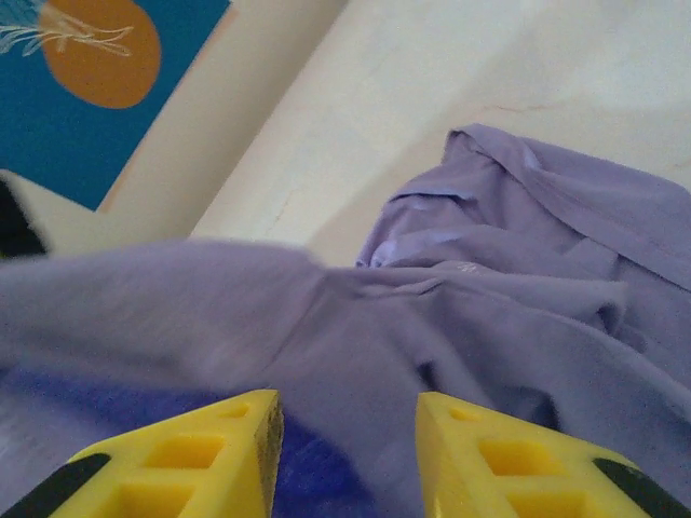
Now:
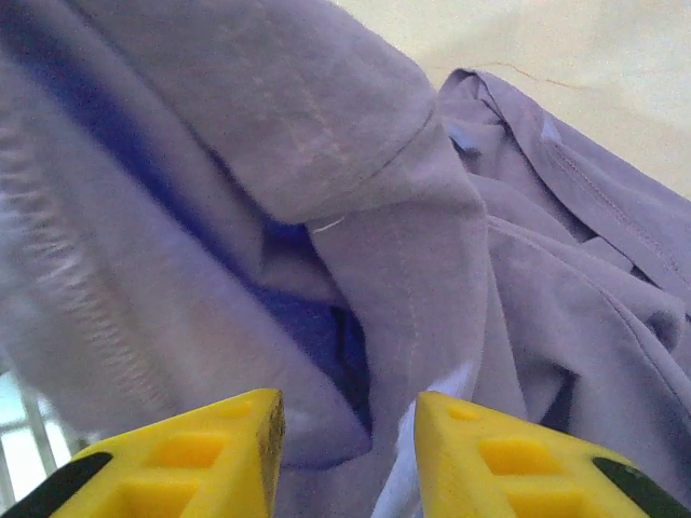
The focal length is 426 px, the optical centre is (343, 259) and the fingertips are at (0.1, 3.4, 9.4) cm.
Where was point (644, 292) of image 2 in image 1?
[585, 293]
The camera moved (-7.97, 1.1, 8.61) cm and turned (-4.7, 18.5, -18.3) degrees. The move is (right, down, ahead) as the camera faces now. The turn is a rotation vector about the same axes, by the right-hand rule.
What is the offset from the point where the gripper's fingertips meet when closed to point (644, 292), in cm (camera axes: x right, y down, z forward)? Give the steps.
In image 1: (585, 293)
Lens distortion: small
Corrected for the turn = (585, 293) rotated by (4.7, -18.5, 18.3) degrees = (413, 302)
Shift in x = 413 − 644 = -231 px
Pixels from centre = 413 − 343 = 70 px
Depth = (focal length × move right − pixels from centre × move ahead) / shift = (426 × (-7.97) − 70 × 8.61) / (-231) = (-3395.22 − 602.7) / (-231) = -3997.92 / (-231) = 17.3 cm
Right of the camera ≈ 12.4 cm
Down from the camera ≈ 1.4 cm
Offset = (right, down, depth) − fingertips = (12.4, 1.4, 17.3) − (0.1, 3.4, 9.4) = (12.3, -2.0, 7.9) cm
Between the fingers? no
